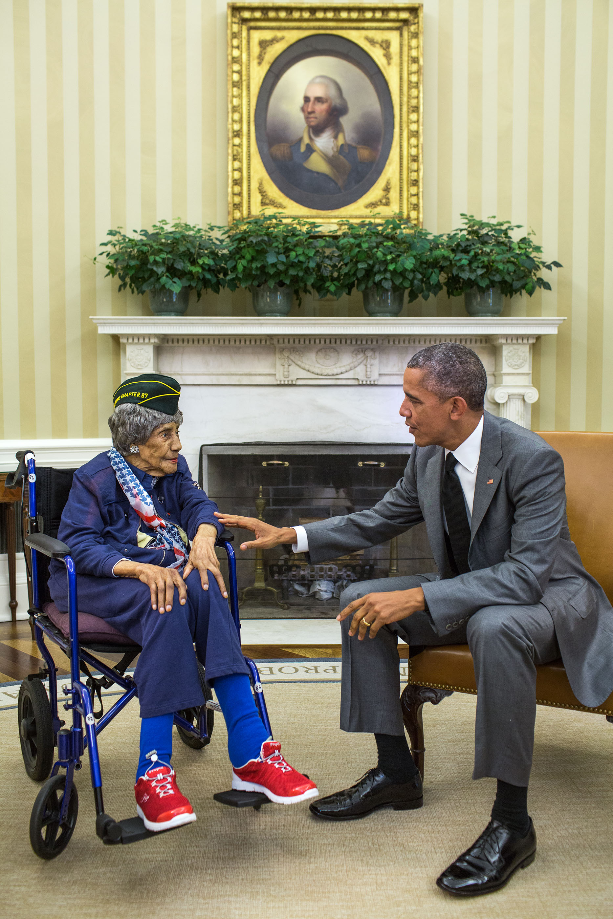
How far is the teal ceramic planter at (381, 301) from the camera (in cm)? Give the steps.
Opposite edges: (363, 301), (403, 301)
True size: about 20.0 cm
Apparent size = 403 - 363 = 40 px
Focal length: about 710 px
Depth = focal length * true size / apparent size = 710 * 20.0 / 40 = 355.0 cm
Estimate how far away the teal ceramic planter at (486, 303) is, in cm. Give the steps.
Opposite edges: (464, 301), (504, 301)
True size: about 19.9 cm
Apparent size = 504 - 464 = 40 px
Depth = focal length * true size / apparent size = 710 * 19.9 / 40 = 353.2 cm
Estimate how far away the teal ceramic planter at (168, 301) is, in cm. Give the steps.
Opposite edges: (148, 301), (188, 301)
True size: about 19.8 cm
Apparent size = 188 - 148 = 40 px
Depth = focal length * true size / apparent size = 710 * 19.8 / 40 = 351.4 cm
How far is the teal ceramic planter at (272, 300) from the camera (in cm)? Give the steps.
Opposite edges: (252, 300), (292, 300)
True size: about 20.0 cm
Apparent size = 292 - 252 = 40 px
Depth = focal length * true size / apparent size = 710 * 20.0 / 40 = 355.0 cm
